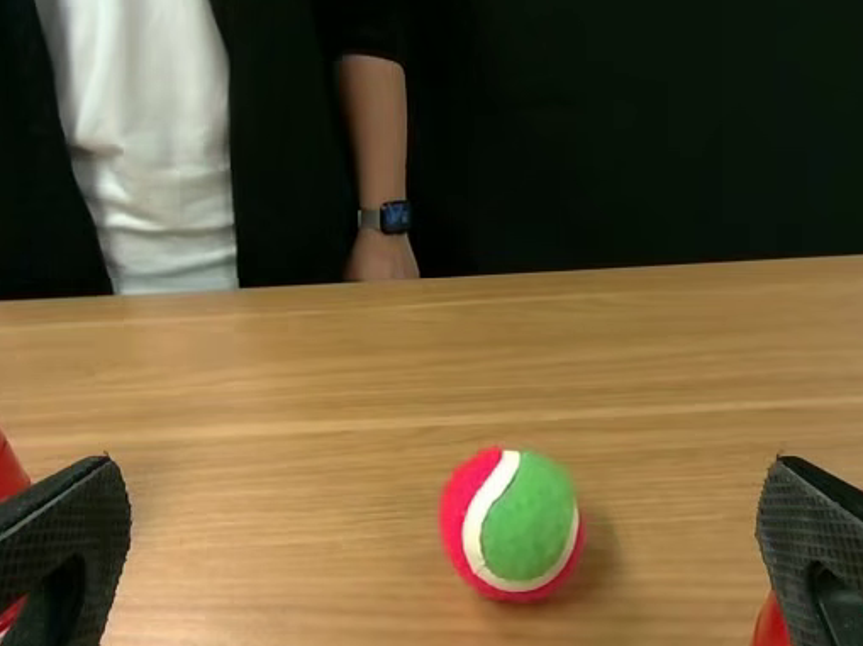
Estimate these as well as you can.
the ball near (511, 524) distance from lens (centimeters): 27.3
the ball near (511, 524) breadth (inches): 2.4
